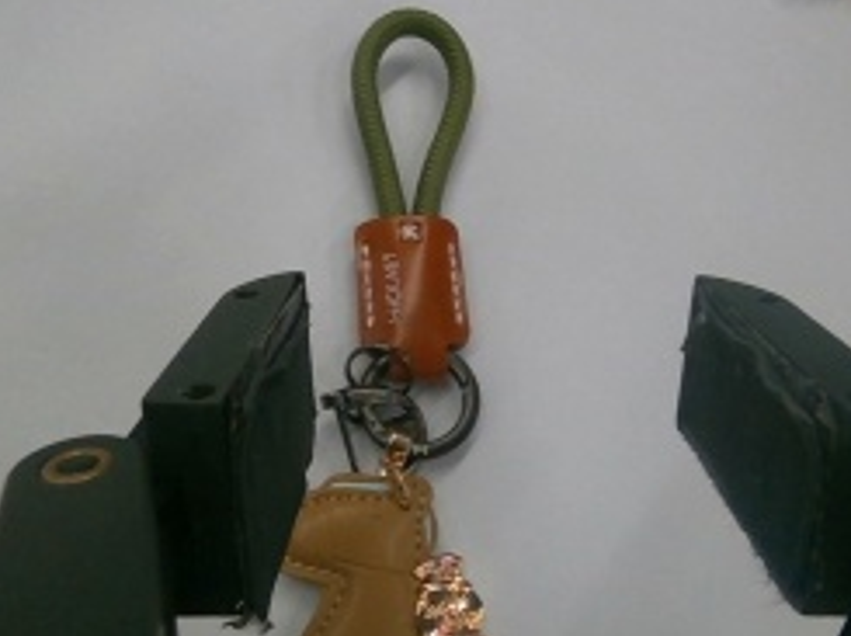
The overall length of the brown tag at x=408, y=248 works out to 0.038m.
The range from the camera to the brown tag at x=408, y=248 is 0.179m.
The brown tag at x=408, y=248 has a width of 0.024m.
